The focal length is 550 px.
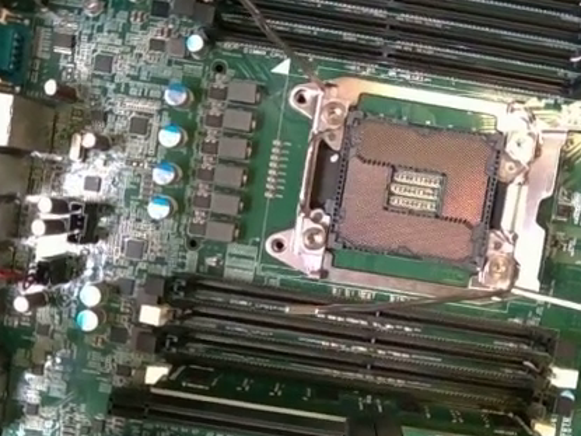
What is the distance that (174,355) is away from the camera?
0.684 feet

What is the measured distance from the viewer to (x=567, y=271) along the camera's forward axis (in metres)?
0.20

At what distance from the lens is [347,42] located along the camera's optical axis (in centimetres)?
20.2

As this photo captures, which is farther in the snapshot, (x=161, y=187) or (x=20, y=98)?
(x=161, y=187)

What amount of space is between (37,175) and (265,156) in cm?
8.7

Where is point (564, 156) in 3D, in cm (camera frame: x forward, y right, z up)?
(20.3, 10.5, 2.4)

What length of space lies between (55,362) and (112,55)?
4.71 inches

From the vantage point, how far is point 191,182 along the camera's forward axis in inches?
8.36

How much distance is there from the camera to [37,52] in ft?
0.71

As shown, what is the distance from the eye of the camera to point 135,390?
21.4cm

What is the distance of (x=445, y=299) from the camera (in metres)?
0.20

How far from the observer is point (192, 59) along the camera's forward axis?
211mm

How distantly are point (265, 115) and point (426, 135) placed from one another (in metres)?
0.06

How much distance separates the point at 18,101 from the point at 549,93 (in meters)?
0.19

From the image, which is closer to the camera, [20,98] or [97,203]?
[20,98]

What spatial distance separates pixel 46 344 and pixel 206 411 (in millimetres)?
68

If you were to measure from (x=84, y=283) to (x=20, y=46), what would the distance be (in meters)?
0.09

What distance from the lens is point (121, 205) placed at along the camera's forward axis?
215 mm

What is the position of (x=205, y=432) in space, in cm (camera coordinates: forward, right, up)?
(21.6, -3.3, -8.4)

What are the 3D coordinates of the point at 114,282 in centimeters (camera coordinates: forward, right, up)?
(21.6, -6.7, -2.5)
